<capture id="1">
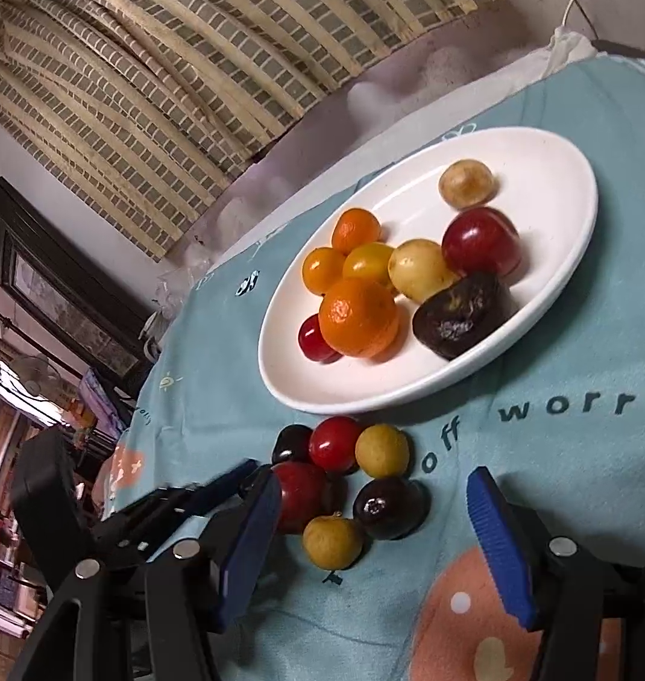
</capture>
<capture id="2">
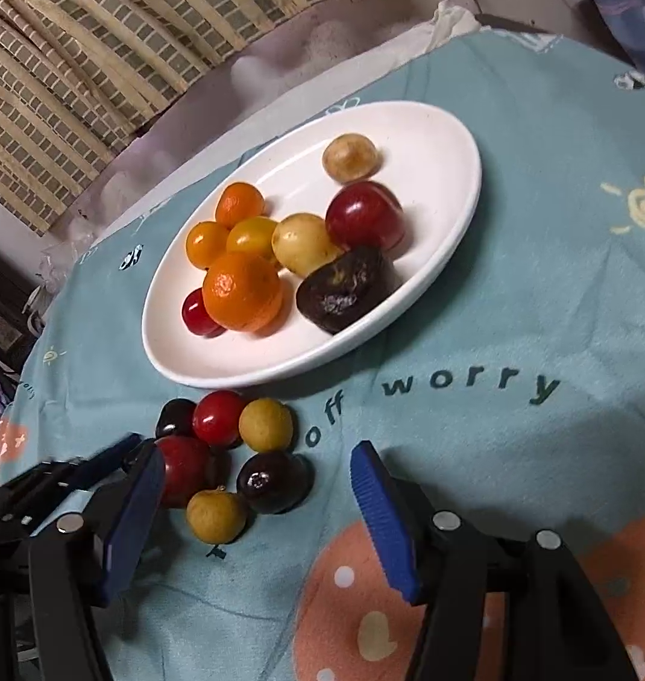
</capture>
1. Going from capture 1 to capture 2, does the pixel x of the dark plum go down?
yes
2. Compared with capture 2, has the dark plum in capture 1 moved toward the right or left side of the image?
right
